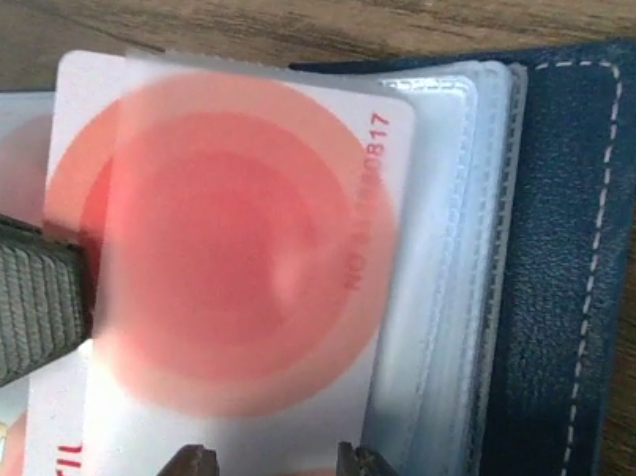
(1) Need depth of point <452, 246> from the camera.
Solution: Depth: 10 cm.
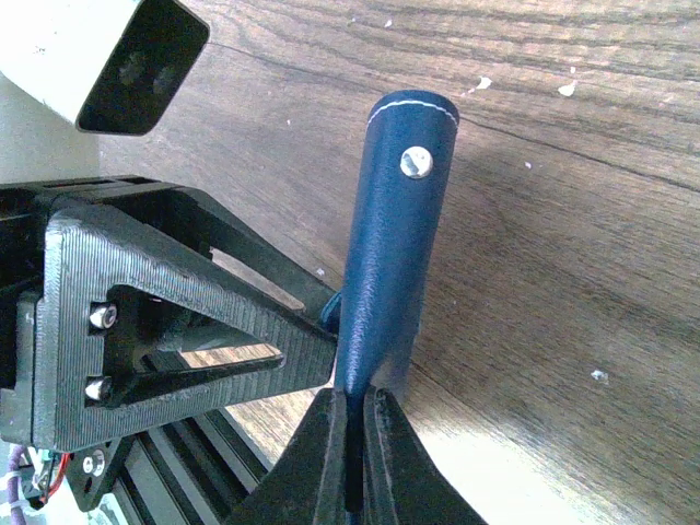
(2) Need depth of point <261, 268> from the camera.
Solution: Depth: 16 cm.
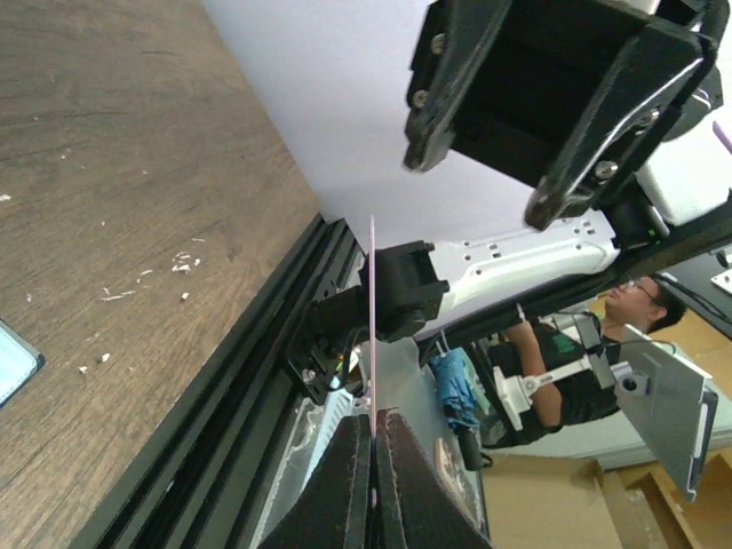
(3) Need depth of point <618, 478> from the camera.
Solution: Depth: 317 cm.
